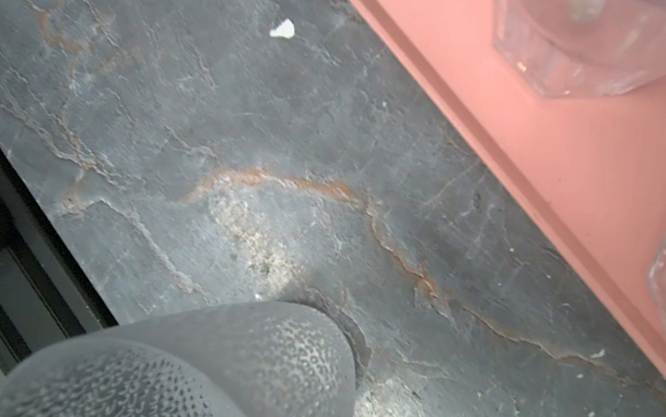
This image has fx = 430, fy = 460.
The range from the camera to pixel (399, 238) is 0.17 m.
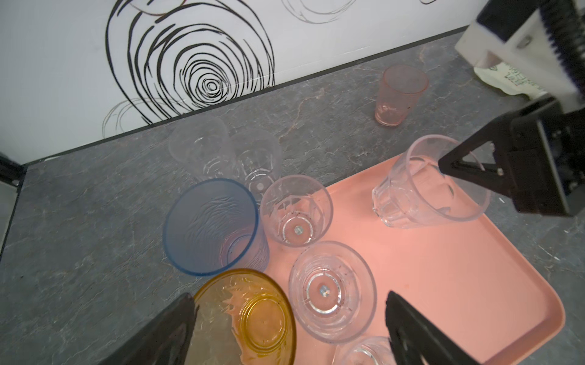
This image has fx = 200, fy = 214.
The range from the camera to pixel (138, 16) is 0.34 m.
